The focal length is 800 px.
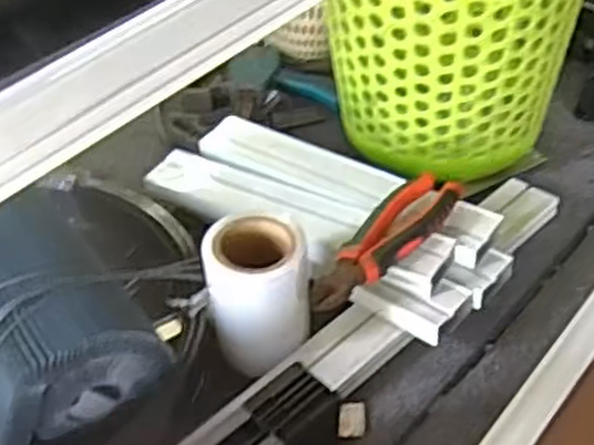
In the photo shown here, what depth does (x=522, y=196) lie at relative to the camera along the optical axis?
0.689 metres

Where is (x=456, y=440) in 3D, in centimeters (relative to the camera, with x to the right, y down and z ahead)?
(10.5, 14.4, 53.4)

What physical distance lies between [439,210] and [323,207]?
0.097 metres

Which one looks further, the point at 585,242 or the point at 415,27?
the point at 585,242

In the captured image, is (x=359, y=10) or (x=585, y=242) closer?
(x=359, y=10)

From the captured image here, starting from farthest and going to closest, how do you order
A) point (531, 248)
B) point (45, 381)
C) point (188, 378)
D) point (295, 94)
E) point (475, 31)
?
point (295, 94), point (531, 248), point (475, 31), point (188, 378), point (45, 381)

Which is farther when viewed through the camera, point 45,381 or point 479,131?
point 479,131

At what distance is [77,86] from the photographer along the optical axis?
0.391 m

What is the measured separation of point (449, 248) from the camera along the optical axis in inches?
23.30

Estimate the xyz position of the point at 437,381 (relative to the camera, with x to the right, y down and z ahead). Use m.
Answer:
(0.100, 0.114, 0.577)

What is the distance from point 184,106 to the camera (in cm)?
81.7

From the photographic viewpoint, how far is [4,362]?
46.3 cm

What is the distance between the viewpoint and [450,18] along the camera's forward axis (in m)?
0.587

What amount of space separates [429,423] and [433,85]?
26.1 cm

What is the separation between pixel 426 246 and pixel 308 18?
0.322 metres

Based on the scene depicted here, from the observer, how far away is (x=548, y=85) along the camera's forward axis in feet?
2.222

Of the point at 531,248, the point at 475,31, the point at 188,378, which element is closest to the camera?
the point at 188,378

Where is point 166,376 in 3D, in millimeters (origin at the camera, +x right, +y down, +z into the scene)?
(-86, 102, 525)

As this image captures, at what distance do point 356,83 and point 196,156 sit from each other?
0.156m

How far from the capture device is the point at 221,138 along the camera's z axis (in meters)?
0.737

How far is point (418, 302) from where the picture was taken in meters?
0.575

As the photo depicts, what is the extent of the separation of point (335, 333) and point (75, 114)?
280 millimetres

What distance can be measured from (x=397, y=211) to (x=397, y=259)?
4.2cm
